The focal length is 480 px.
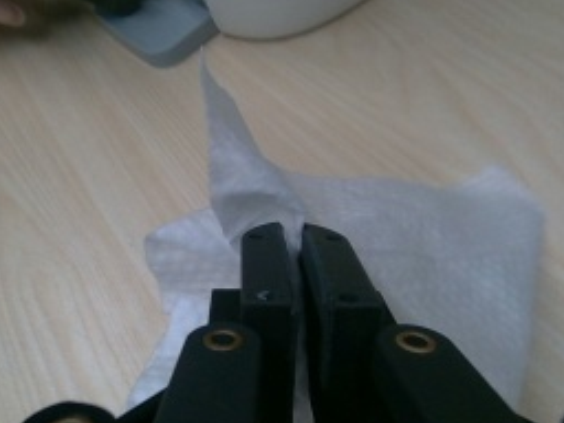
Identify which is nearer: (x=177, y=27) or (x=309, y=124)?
(x=309, y=124)

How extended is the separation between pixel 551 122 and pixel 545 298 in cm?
7.3

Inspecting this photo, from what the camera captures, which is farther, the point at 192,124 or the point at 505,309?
the point at 192,124

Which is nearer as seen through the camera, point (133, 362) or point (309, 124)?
point (133, 362)

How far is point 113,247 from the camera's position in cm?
18.9

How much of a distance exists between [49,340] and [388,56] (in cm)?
18.6

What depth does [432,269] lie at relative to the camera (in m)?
0.15

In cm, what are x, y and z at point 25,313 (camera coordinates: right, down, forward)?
(-10.1, 4.0, 17.9)

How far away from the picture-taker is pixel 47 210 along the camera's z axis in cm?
20.3

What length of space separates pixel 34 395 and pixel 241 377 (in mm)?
138

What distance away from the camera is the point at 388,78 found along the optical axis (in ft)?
0.70

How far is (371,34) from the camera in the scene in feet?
0.75

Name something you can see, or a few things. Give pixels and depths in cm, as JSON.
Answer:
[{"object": "white paper towel", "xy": [437, 261], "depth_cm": 15.6}]

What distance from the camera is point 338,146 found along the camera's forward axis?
20.0 centimetres

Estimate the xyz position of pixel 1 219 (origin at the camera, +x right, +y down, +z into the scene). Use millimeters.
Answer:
(-126, 3, 203)

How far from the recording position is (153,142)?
214 millimetres

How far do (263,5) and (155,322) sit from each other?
14.4 cm

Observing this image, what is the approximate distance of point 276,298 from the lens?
0.08 metres
